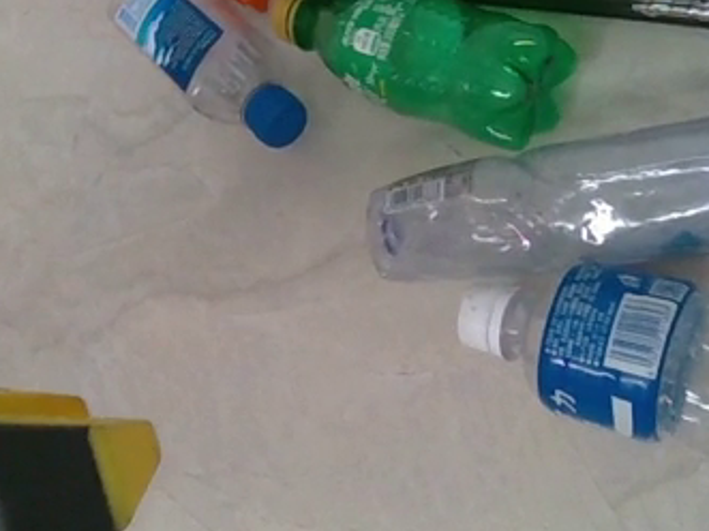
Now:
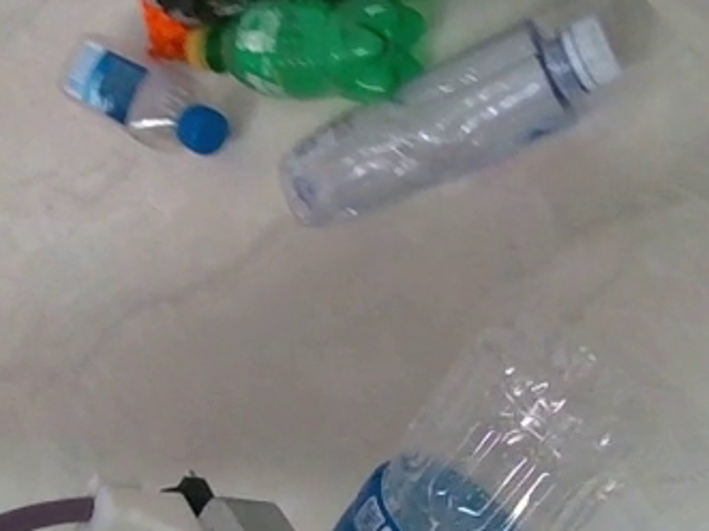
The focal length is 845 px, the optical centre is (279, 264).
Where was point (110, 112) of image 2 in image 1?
[167, 68]
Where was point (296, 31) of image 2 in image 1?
[419, 41]
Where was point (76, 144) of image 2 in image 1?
[115, 73]
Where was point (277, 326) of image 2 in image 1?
[325, 365]
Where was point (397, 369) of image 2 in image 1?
[459, 460]
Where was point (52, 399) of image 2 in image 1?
[54, 362]
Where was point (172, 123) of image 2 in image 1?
[238, 94]
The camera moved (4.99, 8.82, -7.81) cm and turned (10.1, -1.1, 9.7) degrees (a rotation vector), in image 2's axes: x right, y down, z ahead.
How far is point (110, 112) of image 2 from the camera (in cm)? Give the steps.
Match in image 1: (167, 68)
Lens distortion: small
Corrected for the turn = (167, 68) rotated by (-10.1, 1.1, -9.7) degrees = (168, 240)
Disparity in y = 240 − 112 = 128 px
Pixels from centre = 240 − 264 = -24 px
Depth = (focal length × move down − pixels from centre × move ahead) ÷ disparity = (845 × 8.82 − (-24) × (-7.81)) ÷ 128 = (7452.9 − 187.44) ÷ 128 = 7265.46 ÷ 128 = 56.8 cm
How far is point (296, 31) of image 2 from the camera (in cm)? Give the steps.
Match in image 1: (419, 41)
Lens distortion: small
Corrected for the turn = (419, 41) rotated by (-10.1, 1.1, -9.7) degrees = (405, 173)
Disparity in y = 173 − 31 = 142 px
Pixels from centre = 173 − 264 = -91 px
Depth = (focal length × move down − pixels from centre × move ahead) ÷ disparity = (845 × 8.82 − (-91) × (-7.81)) ÷ 142 = (7452.9 − 710.71) ÷ 142 = 6742.19 ÷ 142 = 47.5 cm
